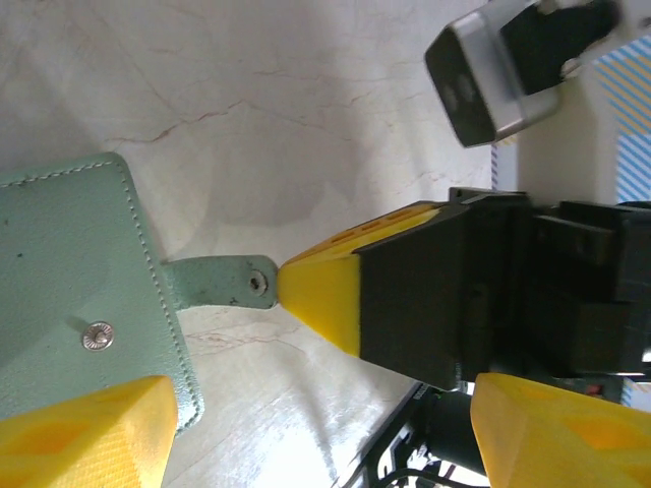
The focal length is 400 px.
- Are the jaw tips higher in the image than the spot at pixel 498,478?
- Yes.
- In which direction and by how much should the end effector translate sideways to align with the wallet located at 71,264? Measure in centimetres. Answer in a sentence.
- I need to move sideways to line up with the wallet located at 71,264, and the move is 8.0 centimetres to the left.
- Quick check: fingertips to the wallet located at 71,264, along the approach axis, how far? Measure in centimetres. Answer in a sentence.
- The wallet located at 71,264 lies ahead of the gripper tips, along the gripper axis, by 4.4 centimetres.
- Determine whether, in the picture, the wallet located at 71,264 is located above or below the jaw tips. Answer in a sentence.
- In the picture, the wallet located at 71,264 is above the jaw tips.
